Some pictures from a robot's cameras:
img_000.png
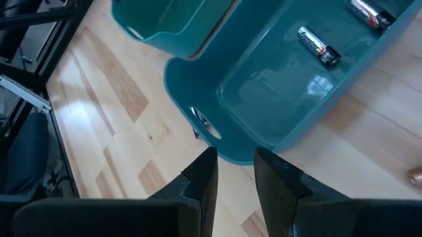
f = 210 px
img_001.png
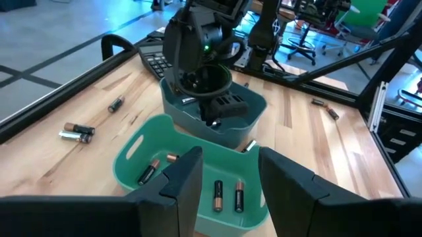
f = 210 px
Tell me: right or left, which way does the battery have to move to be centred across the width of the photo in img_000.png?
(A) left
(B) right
A

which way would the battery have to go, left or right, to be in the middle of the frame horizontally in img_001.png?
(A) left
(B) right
B

